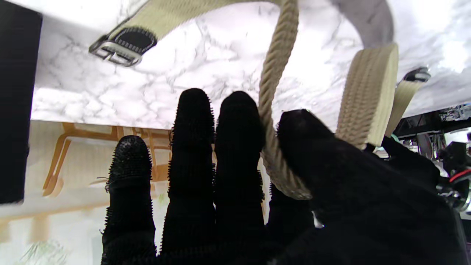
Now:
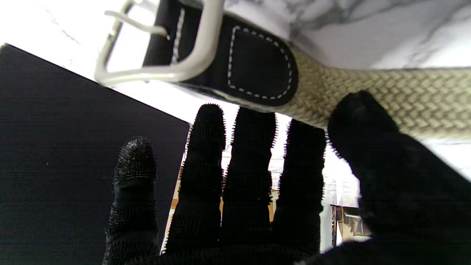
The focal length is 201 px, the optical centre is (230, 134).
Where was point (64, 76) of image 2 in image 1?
out of view
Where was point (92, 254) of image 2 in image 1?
out of view
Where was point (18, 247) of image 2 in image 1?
out of view
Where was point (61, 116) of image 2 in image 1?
out of view
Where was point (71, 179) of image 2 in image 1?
out of view
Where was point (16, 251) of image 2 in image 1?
out of view
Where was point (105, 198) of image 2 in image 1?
out of view
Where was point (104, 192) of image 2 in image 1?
out of view
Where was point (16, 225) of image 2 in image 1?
out of view
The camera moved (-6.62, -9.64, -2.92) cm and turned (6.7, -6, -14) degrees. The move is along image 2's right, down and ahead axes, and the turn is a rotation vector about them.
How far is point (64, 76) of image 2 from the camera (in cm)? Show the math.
Match in image 1: out of view, so can't triangulate
Estimated depth ≈ 14.4 cm
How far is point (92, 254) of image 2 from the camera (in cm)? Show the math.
Match in image 1: out of view, so can't triangulate
Estimated depth ≈ 14.2 cm
